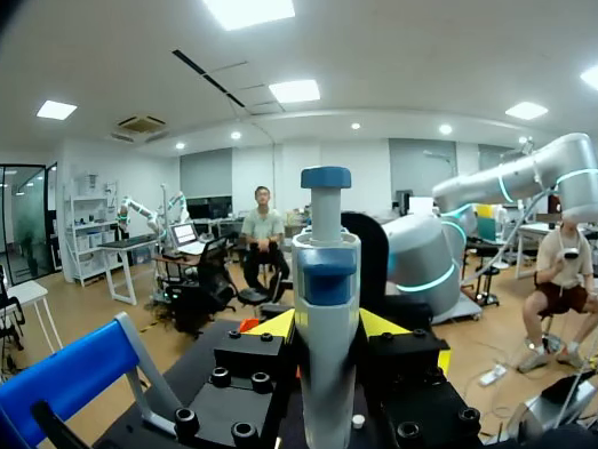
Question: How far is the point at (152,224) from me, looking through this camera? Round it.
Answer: That's 2.4 metres.

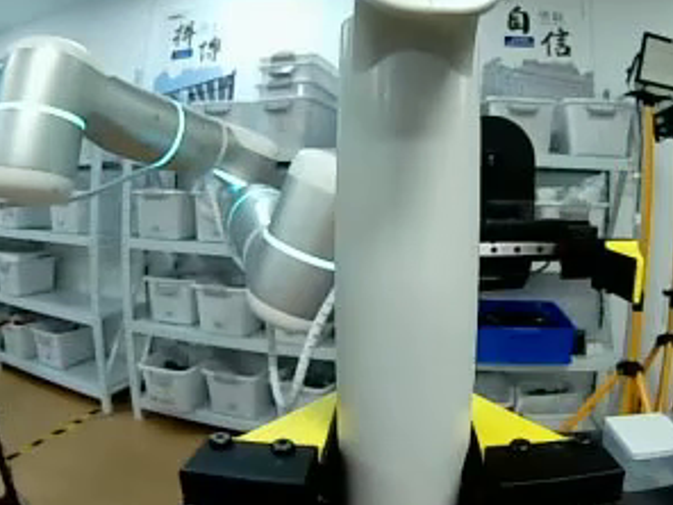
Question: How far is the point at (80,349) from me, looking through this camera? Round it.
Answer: That's 2.7 metres.

